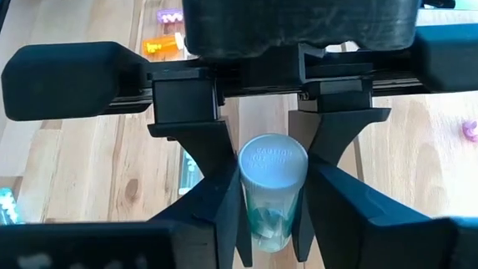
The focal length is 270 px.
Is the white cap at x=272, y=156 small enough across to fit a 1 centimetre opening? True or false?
false

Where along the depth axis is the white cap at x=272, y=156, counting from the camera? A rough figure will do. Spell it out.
ten centimetres

